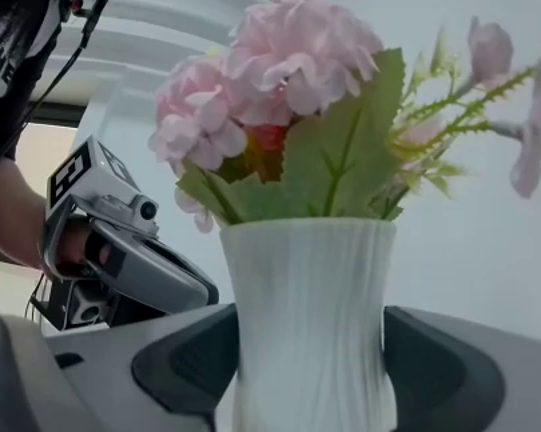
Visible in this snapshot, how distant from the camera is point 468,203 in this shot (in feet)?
0.982

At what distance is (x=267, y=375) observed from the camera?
0.225 feet

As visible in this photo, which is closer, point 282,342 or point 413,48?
point 282,342

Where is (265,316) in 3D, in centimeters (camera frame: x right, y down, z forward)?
(-0.3, 3.7, 7.1)

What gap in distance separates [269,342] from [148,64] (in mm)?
1450

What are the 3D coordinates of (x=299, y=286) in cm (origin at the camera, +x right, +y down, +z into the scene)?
(0.9, 2.3, 6.5)

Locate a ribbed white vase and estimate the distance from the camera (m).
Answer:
[307,328], 0.064 m

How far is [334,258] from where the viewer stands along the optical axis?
0.063m

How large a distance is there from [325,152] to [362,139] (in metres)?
0.014

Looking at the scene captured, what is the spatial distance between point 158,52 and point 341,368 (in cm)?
145.6

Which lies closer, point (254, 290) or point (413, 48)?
point (254, 290)

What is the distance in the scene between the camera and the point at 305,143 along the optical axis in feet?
0.206

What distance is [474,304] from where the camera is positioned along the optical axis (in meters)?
0.261

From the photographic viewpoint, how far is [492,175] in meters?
0.251

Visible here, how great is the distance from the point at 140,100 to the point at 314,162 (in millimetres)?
1243

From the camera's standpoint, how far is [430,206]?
1.249 ft

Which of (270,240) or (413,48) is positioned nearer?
(270,240)

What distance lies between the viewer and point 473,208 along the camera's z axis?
288 millimetres
